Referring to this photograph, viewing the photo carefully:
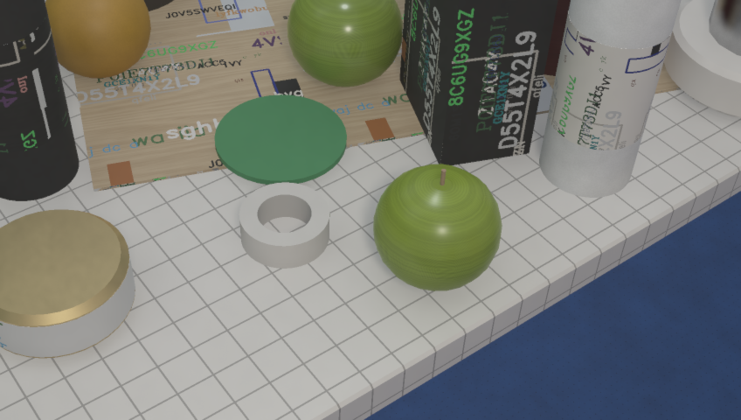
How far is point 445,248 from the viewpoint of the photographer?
0.56 meters

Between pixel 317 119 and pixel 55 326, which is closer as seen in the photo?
pixel 55 326

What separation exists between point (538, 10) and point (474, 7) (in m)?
0.04

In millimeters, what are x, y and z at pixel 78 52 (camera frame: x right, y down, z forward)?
(-192, -104, 689)

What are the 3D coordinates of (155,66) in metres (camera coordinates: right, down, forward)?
(-0.153, -0.101, 0.742)

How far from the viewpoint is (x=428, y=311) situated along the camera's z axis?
0.59m

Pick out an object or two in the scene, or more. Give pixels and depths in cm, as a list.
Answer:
- can (62, 283): 55.2 cm
- coaster (280, 139): 68.5 cm

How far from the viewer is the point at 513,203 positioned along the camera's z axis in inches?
25.92

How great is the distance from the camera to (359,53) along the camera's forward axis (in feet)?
2.25

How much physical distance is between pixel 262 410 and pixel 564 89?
0.26 meters

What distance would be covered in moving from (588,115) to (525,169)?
0.07 metres

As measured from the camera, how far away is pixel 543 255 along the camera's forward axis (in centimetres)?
62.7

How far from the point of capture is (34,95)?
0.60m

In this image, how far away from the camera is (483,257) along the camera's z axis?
571mm

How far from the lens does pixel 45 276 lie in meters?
0.56

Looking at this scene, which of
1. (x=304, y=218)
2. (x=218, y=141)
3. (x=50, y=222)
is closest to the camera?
(x=50, y=222)

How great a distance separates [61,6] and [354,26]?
192 mm

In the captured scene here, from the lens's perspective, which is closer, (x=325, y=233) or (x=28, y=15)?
(x=28, y=15)
